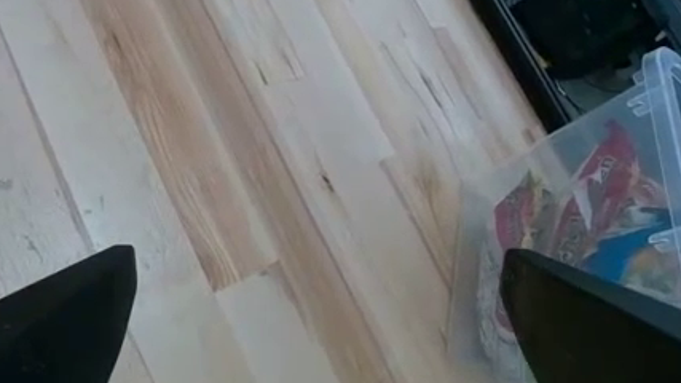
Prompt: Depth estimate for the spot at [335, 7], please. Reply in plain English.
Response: Roughly 15.6 in.

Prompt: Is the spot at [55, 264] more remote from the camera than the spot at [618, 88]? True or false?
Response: False

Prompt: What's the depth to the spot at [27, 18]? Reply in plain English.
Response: I'd say 9.2 in.

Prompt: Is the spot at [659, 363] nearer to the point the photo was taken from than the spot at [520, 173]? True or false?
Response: True

